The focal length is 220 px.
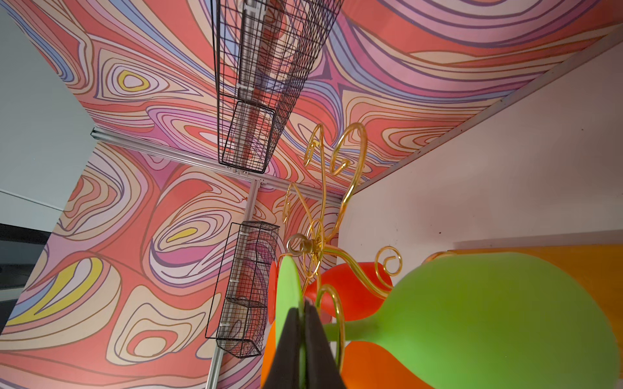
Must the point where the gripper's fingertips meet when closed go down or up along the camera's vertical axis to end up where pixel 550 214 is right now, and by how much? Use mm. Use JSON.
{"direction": "up", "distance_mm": 25}

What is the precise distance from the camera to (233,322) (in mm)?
724

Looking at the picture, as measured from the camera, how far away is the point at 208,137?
0.727 metres

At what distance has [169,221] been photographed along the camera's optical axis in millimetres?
772

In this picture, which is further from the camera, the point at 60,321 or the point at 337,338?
the point at 60,321

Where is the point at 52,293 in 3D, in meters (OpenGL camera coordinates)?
(-0.726, -0.271, -0.635)

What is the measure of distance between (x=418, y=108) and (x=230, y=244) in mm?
709

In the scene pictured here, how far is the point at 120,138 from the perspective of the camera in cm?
78.1

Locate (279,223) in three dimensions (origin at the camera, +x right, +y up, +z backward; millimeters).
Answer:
(-89, -111, -889)

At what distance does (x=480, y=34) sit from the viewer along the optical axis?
1.090 ft

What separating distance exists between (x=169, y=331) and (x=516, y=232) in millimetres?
900

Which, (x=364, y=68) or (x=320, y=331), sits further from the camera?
(x=364, y=68)

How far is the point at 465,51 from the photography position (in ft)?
1.176

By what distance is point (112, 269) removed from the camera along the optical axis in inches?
27.19

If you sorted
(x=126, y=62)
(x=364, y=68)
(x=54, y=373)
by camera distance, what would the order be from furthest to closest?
(x=54, y=373)
(x=126, y=62)
(x=364, y=68)

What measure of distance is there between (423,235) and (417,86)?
0.976ft

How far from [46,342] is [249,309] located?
55.0 cm

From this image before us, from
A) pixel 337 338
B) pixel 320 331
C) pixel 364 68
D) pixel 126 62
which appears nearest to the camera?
pixel 320 331

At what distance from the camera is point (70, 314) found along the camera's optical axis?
2.082ft

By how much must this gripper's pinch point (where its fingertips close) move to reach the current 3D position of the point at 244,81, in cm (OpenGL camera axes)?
(-11.2, 26.0, -33.7)

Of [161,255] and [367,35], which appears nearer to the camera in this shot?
[367,35]

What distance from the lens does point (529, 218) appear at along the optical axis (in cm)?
32.1

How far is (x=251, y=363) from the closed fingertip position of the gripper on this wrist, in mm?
806

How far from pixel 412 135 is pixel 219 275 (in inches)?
29.00

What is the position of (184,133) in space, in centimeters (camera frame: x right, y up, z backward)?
(-38.8, 18.8, -72.7)

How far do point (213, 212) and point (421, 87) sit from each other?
2.422ft

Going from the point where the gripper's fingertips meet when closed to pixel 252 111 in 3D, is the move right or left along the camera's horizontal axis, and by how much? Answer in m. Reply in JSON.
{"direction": "left", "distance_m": 0.126}
